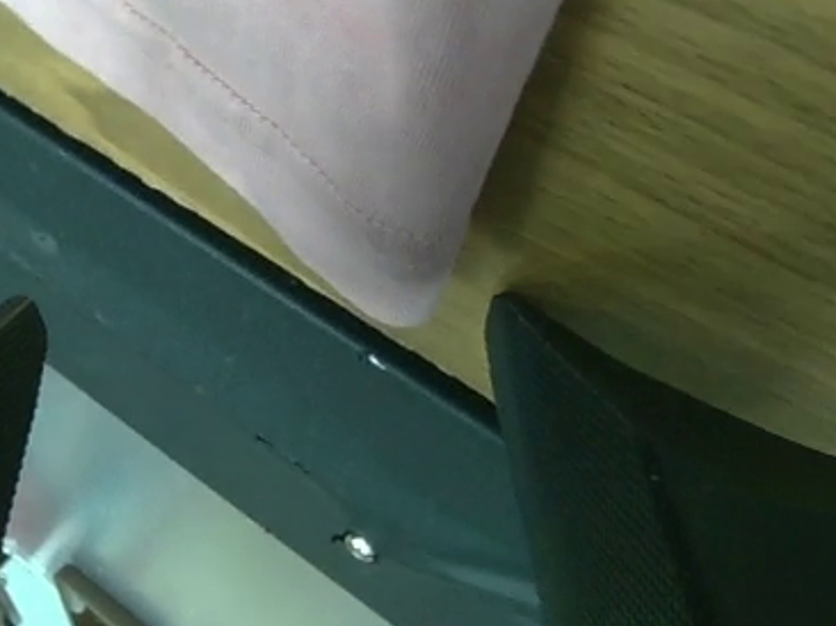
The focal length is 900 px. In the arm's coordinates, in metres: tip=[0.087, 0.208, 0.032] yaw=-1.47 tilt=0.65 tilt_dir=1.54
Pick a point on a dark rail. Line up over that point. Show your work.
Dark rail: at (85, 305)
Where the gripper would land: (309, 260)
Error right in the picture ≈ -0.086 m
Error up in the picture ≈ -0.089 m
Picture right, in the arm's axes = (cos(yaw), sin(yaw)) = (cos(-1.47), sin(-1.47)) = (0.101, -0.995)
Picture up, in the arm's axes = (-sin(yaw), cos(yaw)) = (0.995, 0.101)
Move = error right · picture right + error up · picture up = -0.086 · (0.101, -0.995) + (-0.089) · (0.995, 0.101) = (-0.097, 0.077) m
New position = tip + move = (0.087, 0.208) + (-0.097, 0.077) = (-0.010, 0.285) m
Distance to move = √((-0.097)² + 0.077²) = 0.124 m
Lined up to begin with (within 0.02 m)? 0.124 ≥ 0.02, so no
